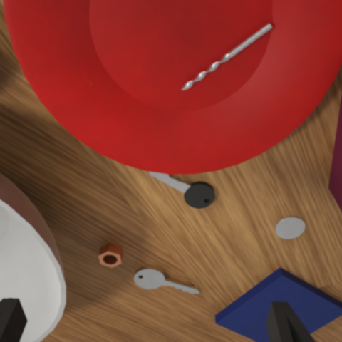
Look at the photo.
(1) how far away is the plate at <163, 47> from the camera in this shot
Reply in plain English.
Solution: Somewhere near 18cm.
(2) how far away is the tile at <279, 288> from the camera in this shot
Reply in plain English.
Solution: Somewhere near 29cm.
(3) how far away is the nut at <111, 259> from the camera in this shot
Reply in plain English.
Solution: Somewhere near 28cm.
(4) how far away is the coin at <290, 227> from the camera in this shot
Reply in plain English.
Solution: Somewhere near 26cm.
